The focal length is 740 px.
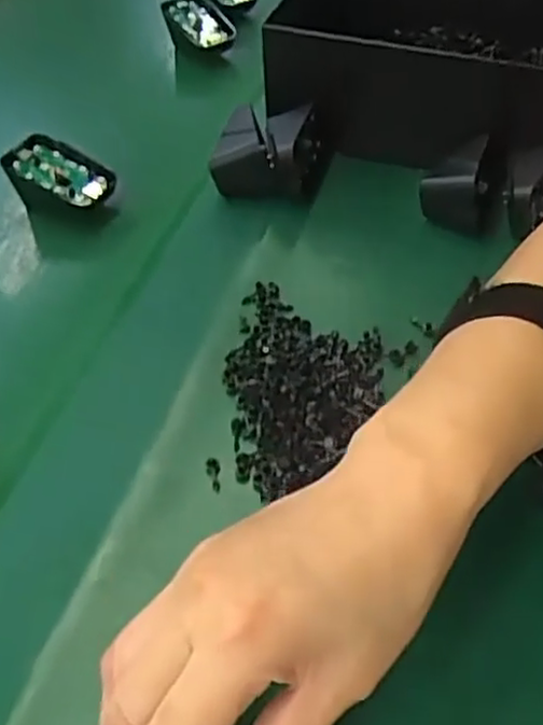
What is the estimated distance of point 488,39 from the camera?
595mm

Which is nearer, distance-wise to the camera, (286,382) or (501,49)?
(286,382)

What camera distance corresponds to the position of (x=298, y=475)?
34.7cm

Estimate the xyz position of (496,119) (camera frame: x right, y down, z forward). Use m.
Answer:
(0.151, -0.163, 0.485)

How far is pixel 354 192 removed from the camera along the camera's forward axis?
504mm

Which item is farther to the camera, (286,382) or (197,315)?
(197,315)

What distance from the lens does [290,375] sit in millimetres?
390

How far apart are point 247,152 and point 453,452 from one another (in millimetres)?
303

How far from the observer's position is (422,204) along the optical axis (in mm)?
474

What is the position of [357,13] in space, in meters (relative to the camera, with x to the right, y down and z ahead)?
(0.070, -0.283, 0.592)

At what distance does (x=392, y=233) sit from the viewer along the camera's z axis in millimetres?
479

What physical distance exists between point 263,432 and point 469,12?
0.419m

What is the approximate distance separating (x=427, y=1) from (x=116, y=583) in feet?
1.654

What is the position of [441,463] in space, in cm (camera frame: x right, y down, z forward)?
(5.5, 3.3, 23.9)

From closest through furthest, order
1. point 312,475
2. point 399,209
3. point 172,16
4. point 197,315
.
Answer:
point 312,475, point 197,315, point 399,209, point 172,16

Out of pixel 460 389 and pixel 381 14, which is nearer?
pixel 460 389

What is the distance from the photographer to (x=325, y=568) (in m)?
0.219

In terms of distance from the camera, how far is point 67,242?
1.674ft

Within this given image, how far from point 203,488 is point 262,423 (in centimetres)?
4.3

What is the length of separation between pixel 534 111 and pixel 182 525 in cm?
34.6

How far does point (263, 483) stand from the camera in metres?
0.352

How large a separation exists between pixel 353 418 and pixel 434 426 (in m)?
0.114

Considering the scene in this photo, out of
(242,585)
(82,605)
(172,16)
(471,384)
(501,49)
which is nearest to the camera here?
(242,585)
